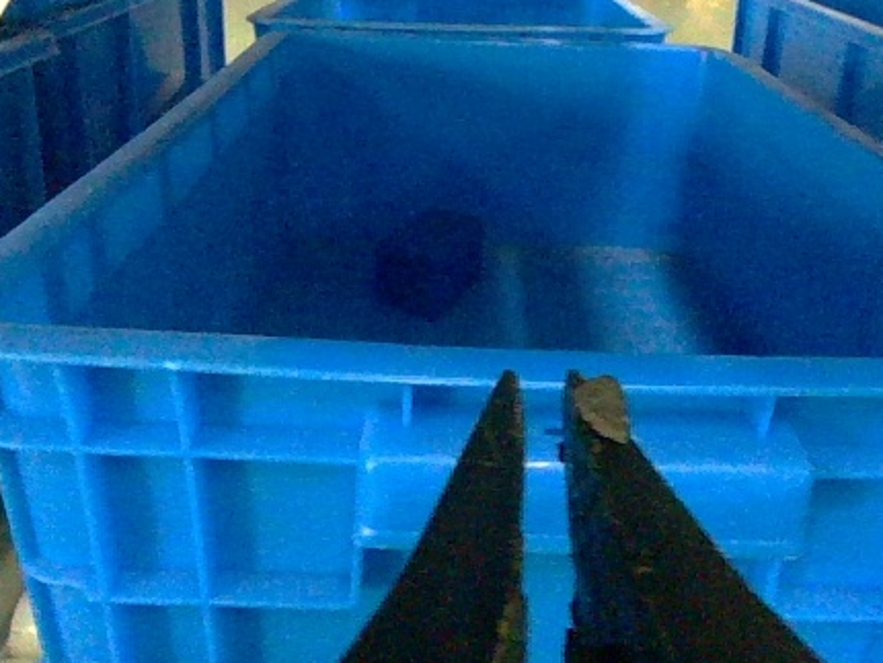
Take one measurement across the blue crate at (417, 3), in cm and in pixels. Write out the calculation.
Actual span ≈ 31.7 cm
Opposite edges: (274, 2), (637, 7)
Span in pixels = √((637 − 274)² + (7 − 2)²) = 363 px
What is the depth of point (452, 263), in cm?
51.6
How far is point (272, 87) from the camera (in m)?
0.517
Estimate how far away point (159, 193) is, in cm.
32.0
